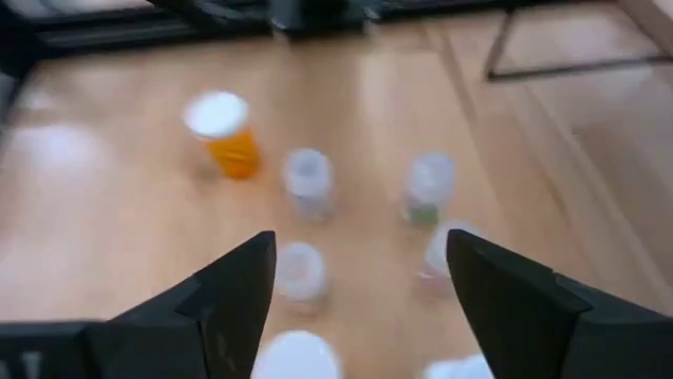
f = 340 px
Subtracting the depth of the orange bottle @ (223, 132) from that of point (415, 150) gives 6.2 centimeters.
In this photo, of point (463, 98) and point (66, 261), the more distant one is point (463, 98).
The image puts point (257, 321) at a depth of 8.6 centimeters.
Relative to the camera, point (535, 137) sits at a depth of 31.5 centimeters.
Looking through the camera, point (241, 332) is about 7.6 centimeters away.
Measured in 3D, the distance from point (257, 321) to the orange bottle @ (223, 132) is 19.3 centimeters.
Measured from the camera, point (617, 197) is 27.8 centimeters away.
